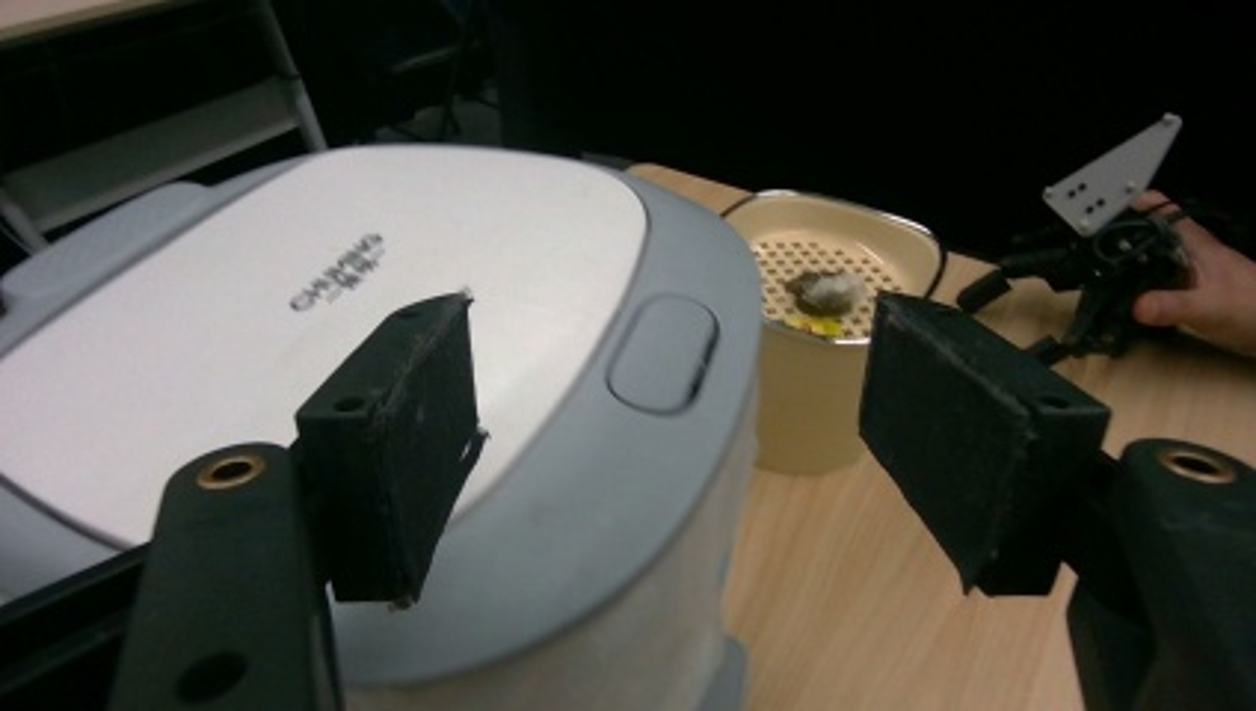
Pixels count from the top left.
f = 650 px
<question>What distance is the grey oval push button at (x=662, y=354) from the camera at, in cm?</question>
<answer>Estimated at 15.5 cm.</answer>
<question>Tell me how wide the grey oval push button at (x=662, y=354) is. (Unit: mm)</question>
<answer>21 mm, roughly.</answer>
